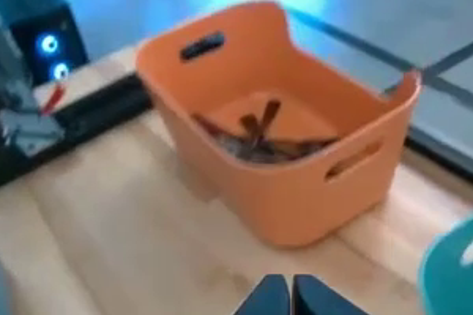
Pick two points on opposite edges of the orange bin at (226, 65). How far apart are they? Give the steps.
Physical span ≈ 29.2 cm
Edge pixels: (137, 55), (390, 180)
Span in the image = √((390 - 137)² + (180 - 55)²) = 282 px
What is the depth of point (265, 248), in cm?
48.6
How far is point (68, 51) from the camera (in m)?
2.012
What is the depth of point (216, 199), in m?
0.543
